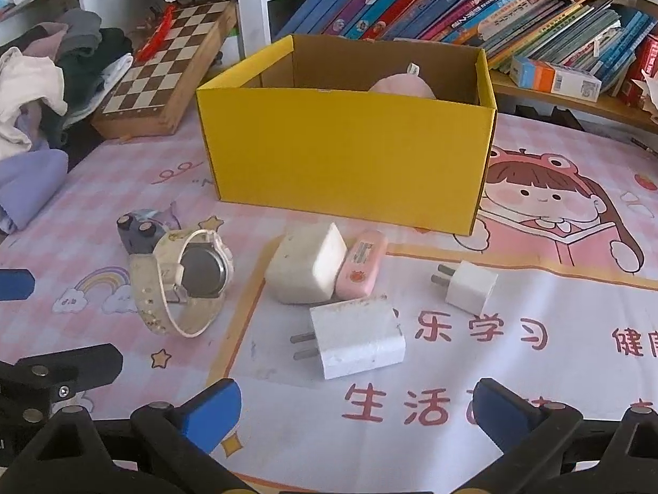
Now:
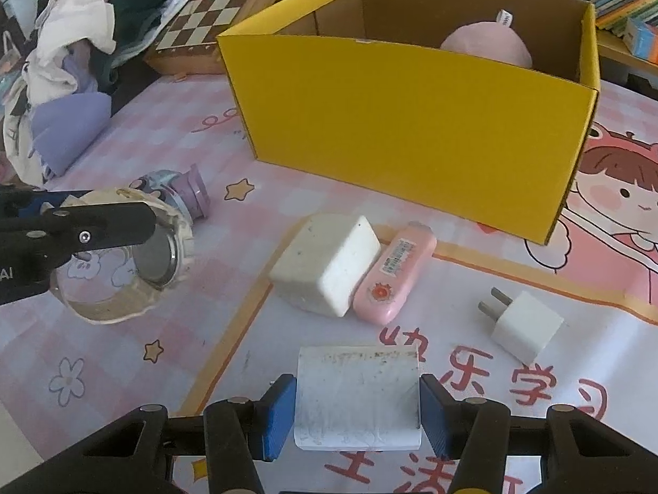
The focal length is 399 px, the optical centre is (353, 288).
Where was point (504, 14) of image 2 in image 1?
[413, 66]
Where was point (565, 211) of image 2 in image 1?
[480, 211]
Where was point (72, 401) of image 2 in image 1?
hidden
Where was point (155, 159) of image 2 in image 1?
[124, 206]
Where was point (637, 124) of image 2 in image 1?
[527, 141]
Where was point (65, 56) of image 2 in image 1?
[18, 116]
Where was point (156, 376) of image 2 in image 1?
[170, 377]
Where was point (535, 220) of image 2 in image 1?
[459, 216]
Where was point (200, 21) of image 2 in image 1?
[145, 85]
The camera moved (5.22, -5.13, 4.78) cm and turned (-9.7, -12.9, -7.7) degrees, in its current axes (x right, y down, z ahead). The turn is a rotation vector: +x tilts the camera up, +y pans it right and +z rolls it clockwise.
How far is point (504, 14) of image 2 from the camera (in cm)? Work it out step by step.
Same point in image 1: (413, 66)
Lens distortion: too large to triangulate
Estimated depth ≈ 27.4 cm
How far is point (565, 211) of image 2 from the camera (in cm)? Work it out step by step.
Same point in image 1: (480, 211)
Lens distortion: too large to triangulate
Estimated depth ≈ 25.8 cm
